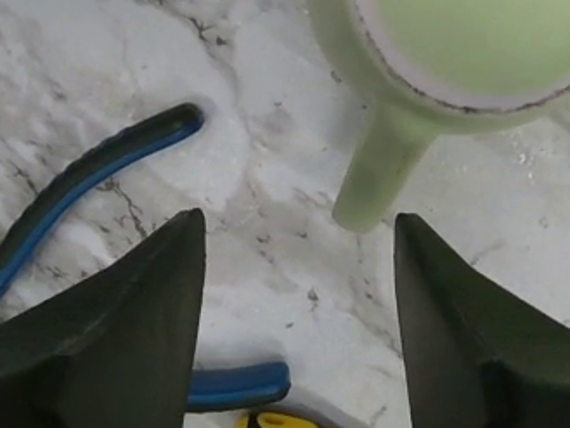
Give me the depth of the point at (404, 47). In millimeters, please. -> It's roughly 121 mm from the lens.
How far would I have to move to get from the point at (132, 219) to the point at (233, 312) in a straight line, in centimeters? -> About 5.1 cm.
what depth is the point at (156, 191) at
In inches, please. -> Its depth is about 9.8 in.
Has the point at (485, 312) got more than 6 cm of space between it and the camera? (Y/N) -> Y
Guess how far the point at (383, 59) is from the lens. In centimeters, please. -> The point at (383, 59) sits about 12.3 cm away.
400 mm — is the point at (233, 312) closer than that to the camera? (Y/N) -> Y
